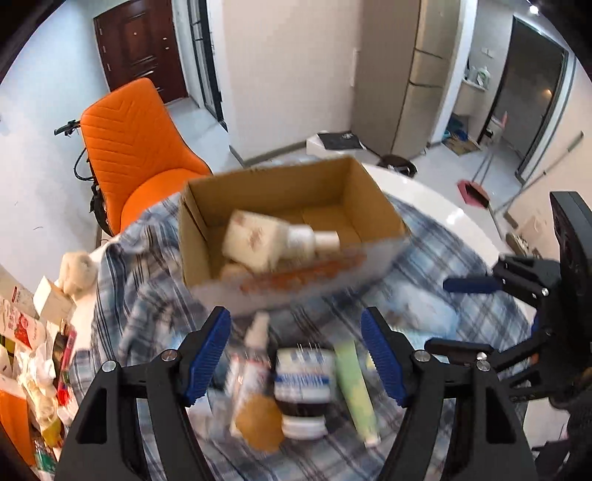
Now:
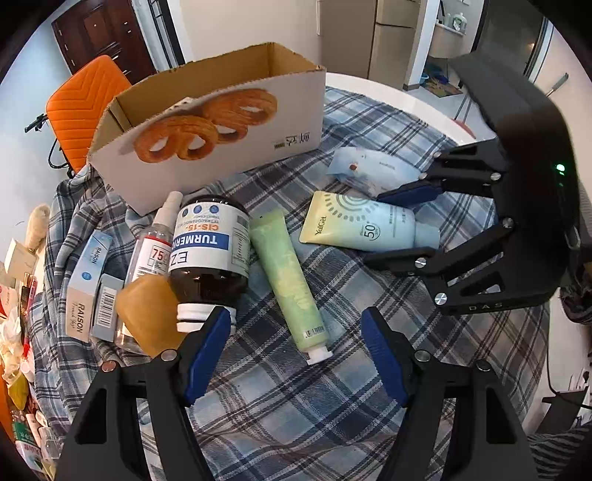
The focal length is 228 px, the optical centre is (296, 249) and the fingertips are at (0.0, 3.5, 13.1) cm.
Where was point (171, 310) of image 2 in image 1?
[277, 420]
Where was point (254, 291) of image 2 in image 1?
[334, 403]
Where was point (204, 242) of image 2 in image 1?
[314, 383]
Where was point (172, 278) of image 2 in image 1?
[280, 400]
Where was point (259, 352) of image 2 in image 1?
[331, 437]
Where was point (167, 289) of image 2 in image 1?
[273, 406]
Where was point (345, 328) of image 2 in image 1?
[387, 422]
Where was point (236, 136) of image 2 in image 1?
[327, 279]
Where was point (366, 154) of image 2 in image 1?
[418, 296]
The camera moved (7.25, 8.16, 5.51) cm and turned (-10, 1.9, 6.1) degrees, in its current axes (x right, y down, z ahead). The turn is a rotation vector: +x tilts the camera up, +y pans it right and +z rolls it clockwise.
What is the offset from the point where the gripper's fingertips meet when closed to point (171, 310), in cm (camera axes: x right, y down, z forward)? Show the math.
In image 1: (277, 420)
Lens distortion: too large to triangulate
Depth ~ 12.6 cm
Right of the camera ~ -7.9 cm
Down from the camera ~ 3.8 cm
From the fingertips = (right, down, depth) - fingertips = (-7.9, 3.8, 12.6) - (0.0, 3.5, 13.1) = (-7.9, 0.3, -0.5) cm
Between the fingers? no
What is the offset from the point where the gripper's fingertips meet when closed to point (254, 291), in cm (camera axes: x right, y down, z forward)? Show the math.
In image 1: (334, 403)
Lens distortion: too large to triangulate
Depth ~ 16.3 cm
Right of the camera = (x - centre x) * depth / focal length = (254 - 296) * 16.3 / 228 = -3.0 cm
Down from the camera = (y - centre y) * depth / focal length = (291 - 249) * 16.3 / 228 = 3.0 cm
From the fingertips = (right, down, depth) - fingertips = (-3.0, 3.0, 16.3) - (0.0, 3.5, 13.1) = (-3.0, -0.5, 3.2) cm
Between the fingers? no
